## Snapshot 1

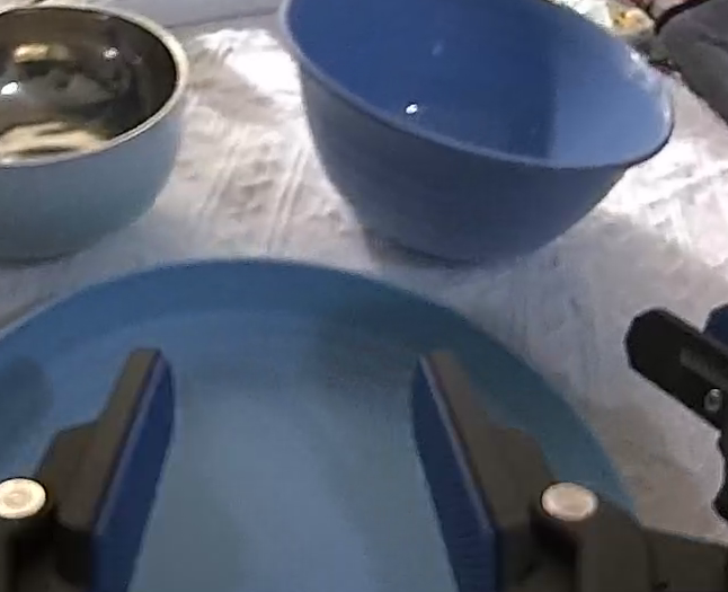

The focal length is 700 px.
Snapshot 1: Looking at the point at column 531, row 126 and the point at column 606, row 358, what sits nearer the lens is the point at column 606, row 358.
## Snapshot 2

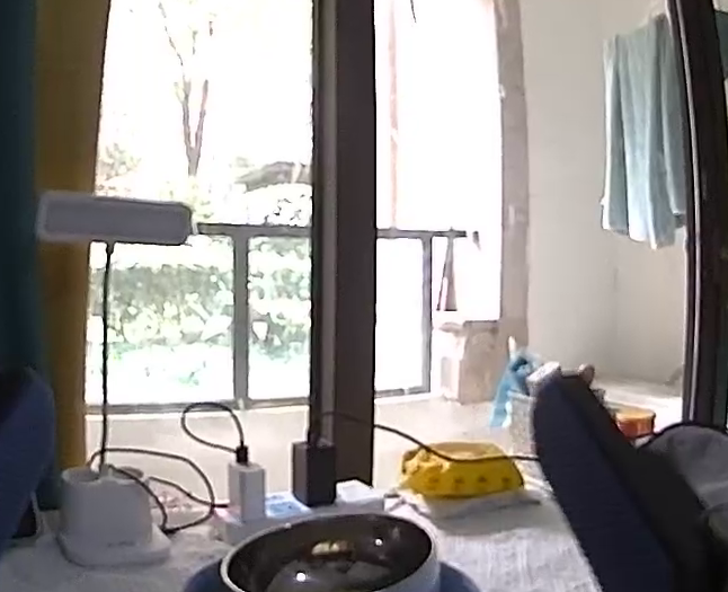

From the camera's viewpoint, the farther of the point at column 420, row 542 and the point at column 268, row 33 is the point at column 268, row 33.
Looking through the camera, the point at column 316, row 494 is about 0.733 m away.
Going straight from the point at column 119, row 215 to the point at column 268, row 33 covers 0.490 m.
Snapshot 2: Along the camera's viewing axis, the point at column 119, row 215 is 0.618 m out.
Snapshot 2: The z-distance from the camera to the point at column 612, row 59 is 2.140 m.
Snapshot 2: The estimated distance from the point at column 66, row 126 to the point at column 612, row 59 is 1.999 m.
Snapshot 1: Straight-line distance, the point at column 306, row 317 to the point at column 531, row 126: 0.177 m.
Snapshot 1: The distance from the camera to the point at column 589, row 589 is 0.070 m.
